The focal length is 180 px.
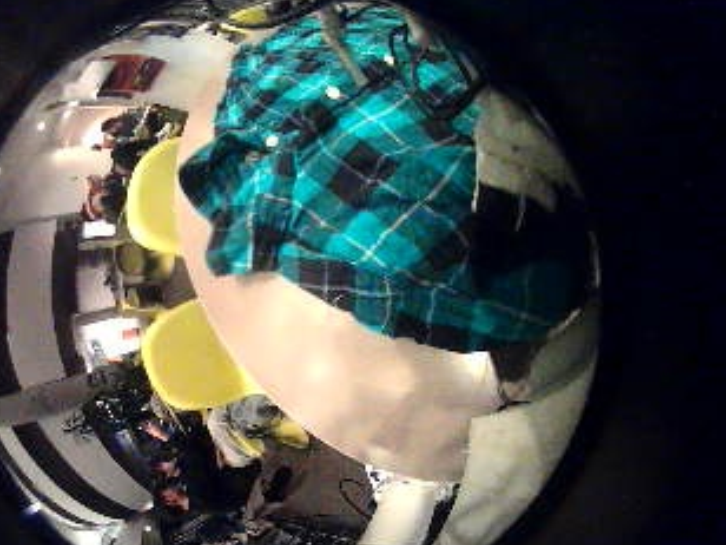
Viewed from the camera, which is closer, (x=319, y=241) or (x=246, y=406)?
(x=319, y=241)

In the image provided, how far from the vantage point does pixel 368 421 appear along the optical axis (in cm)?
12.7

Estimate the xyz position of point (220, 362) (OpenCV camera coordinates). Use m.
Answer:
(-0.572, 0.380, 0.507)

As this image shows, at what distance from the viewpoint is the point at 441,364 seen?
0.12 meters

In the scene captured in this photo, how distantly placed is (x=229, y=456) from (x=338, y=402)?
50.52 inches

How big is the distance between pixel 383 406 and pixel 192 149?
459mm

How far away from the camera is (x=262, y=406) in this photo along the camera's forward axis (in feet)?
2.64

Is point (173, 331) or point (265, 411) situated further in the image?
point (265, 411)

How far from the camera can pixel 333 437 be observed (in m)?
0.13

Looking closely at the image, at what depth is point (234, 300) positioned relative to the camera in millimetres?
158

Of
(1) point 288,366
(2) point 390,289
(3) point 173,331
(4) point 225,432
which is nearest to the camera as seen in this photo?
(2) point 390,289

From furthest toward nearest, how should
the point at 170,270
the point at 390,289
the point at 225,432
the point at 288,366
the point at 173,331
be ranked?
1. the point at 170,270
2. the point at 225,432
3. the point at 173,331
4. the point at 288,366
5. the point at 390,289

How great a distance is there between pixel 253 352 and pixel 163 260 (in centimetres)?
281.9

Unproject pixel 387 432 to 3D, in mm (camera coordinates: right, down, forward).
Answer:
(36, 134, 123)

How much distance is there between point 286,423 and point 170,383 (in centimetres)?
102.1

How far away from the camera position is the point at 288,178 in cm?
11.5

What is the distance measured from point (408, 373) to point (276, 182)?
0.556 ft

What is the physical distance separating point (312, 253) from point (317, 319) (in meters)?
0.06

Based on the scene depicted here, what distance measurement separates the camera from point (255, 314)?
0.15 meters

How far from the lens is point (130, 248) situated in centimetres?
87.0

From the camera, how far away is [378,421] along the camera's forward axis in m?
0.12

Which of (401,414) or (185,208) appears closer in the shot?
(401,414)

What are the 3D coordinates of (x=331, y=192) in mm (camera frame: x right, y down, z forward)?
(-17, -52, 111)
